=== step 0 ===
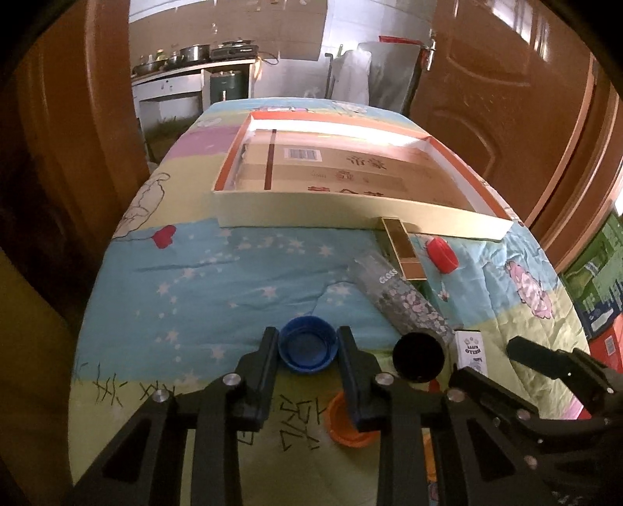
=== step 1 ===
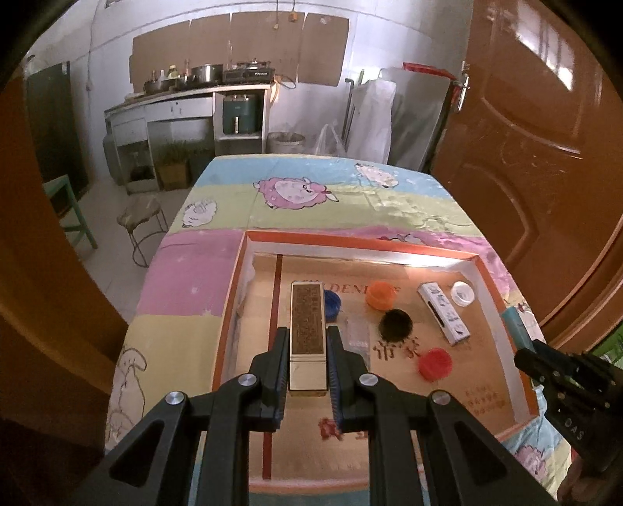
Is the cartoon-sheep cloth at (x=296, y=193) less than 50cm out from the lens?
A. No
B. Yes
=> B
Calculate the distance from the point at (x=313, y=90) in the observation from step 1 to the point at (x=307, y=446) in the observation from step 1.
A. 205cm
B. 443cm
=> A
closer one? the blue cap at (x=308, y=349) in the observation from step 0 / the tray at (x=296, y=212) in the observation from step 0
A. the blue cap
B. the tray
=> A
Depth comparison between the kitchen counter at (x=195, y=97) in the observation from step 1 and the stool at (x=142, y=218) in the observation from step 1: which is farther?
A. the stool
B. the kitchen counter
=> B
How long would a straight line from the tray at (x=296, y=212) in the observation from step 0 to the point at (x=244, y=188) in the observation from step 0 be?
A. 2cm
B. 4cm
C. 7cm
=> C
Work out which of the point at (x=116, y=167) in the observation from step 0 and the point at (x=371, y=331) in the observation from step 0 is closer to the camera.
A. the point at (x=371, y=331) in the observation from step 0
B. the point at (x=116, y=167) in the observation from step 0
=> A
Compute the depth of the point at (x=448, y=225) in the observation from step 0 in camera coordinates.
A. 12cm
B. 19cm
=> B
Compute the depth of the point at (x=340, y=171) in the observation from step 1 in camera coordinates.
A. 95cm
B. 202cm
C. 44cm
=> C
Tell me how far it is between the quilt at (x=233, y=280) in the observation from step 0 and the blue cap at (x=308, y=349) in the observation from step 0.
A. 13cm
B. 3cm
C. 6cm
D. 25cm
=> C
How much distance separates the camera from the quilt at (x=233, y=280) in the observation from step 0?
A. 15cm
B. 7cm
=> A
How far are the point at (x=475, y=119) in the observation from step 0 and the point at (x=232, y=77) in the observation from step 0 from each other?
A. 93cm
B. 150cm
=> B
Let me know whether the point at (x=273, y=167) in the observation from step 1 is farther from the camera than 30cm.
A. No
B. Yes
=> B
